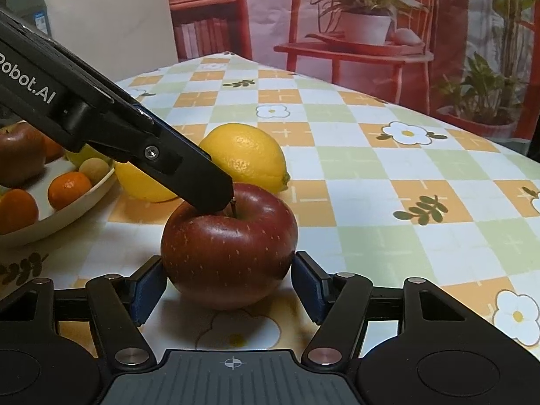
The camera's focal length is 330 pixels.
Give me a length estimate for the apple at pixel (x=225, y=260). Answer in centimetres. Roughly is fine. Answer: approx. 6 centimetres
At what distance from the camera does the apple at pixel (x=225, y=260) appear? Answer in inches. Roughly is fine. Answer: approx. 5 inches
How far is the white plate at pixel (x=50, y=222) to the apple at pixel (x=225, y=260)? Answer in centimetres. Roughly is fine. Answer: approx. 15 centimetres
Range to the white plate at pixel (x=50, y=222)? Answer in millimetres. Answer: approx. 200 millimetres
